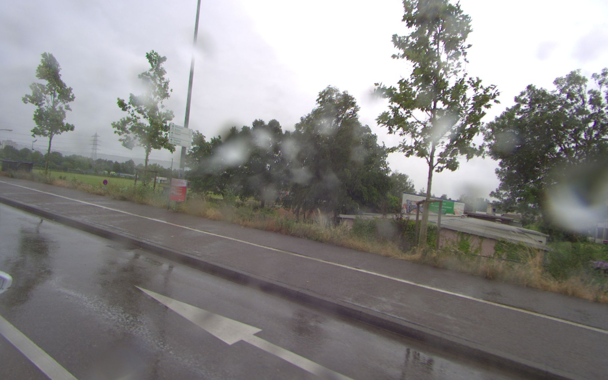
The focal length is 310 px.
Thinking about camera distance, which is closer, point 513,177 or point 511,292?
point 511,292

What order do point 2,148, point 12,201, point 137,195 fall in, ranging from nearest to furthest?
1. point 12,201
2. point 137,195
3. point 2,148

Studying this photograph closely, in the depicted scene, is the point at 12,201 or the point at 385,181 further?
the point at 385,181

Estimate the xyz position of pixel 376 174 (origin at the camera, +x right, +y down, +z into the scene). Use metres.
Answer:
(11.36, -3.71, 50.10)

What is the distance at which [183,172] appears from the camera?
12.8m

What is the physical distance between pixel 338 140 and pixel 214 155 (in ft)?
66.6

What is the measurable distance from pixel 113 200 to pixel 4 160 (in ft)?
60.4

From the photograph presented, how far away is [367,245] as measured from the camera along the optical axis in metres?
8.56

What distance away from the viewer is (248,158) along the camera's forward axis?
4325 centimetres

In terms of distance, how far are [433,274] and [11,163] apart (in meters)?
31.5

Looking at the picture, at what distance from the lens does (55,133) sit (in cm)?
2208

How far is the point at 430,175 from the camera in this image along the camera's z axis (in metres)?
8.89

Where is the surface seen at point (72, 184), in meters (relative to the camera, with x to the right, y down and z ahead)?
(-12.71, -0.74, 17.08)

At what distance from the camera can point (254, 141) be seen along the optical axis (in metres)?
44.5

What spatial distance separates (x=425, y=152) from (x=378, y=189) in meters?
51.6

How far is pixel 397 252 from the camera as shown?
8300 millimetres

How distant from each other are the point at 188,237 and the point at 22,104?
27.1 m

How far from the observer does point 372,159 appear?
52.8 m

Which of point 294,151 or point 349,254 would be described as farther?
point 294,151

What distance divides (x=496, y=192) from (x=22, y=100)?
38.9 m

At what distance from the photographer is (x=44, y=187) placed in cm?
1614

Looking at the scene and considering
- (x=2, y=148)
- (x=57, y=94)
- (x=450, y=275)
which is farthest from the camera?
(x=2, y=148)

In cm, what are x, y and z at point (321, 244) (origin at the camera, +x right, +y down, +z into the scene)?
(47, 125, 883)
